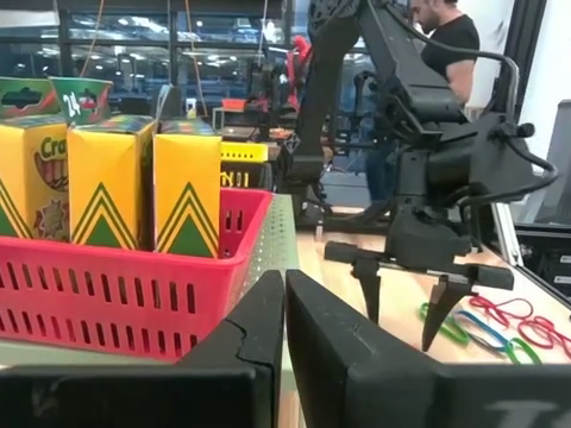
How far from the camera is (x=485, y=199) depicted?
353 millimetres

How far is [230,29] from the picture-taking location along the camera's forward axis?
4436 millimetres

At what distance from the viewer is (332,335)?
0.07 m

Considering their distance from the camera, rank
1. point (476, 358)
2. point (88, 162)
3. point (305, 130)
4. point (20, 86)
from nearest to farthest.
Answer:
1. point (88, 162)
2. point (20, 86)
3. point (476, 358)
4. point (305, 130)

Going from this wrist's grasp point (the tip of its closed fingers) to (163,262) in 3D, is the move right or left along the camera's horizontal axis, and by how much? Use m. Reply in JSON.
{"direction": "left", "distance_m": 0.046}

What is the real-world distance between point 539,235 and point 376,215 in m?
0.31

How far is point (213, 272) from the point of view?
0.14 m

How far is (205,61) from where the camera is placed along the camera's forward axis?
4479mm

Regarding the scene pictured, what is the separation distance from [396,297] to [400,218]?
0.19 metres

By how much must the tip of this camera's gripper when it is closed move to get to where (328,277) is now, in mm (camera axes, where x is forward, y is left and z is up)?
(471, -63, -75)

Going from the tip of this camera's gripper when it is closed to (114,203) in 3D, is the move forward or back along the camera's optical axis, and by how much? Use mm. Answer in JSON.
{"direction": "forward", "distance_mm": 40}

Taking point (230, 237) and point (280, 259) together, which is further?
point (280, 259)

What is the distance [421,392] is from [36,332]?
18.5 centimetres

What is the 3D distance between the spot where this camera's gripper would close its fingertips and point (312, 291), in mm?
22

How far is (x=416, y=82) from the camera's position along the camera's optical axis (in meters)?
0.43

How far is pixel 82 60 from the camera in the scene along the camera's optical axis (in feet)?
14.72

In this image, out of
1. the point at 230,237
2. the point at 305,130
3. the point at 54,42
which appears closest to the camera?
the point at 230,237

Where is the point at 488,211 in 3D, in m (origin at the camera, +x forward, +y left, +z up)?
(0.770, -0.386, 0.005)

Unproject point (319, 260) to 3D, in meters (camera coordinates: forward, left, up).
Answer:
(0.643, -0.054, -0.078)

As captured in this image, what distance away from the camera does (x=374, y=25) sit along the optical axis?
0.47 meters

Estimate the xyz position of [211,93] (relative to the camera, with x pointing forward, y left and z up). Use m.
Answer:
(4.554, 0.894, 1.442)

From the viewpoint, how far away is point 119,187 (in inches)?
5.85

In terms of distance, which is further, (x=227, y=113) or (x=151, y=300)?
(x=227, y=113)

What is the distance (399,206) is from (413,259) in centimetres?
5.8

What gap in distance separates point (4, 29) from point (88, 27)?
3.502ft

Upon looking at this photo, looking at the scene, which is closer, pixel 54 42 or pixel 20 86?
pixel 20 86

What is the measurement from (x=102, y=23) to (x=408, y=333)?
512.8 cm
